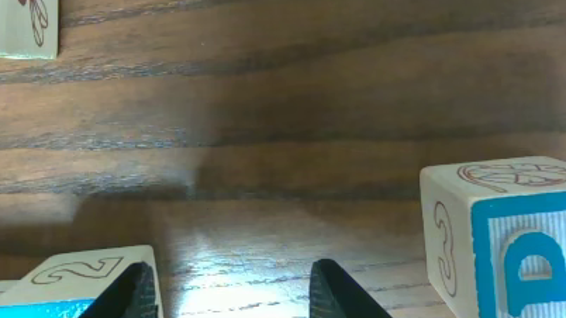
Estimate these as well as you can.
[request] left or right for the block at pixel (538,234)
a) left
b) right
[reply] b) right
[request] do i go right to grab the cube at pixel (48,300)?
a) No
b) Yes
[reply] a) No
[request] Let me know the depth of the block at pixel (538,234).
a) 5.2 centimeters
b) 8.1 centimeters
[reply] b) 8.1 centimeters
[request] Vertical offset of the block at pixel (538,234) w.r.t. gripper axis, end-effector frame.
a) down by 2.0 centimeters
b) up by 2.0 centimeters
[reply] b) up by 2.0 centimeters
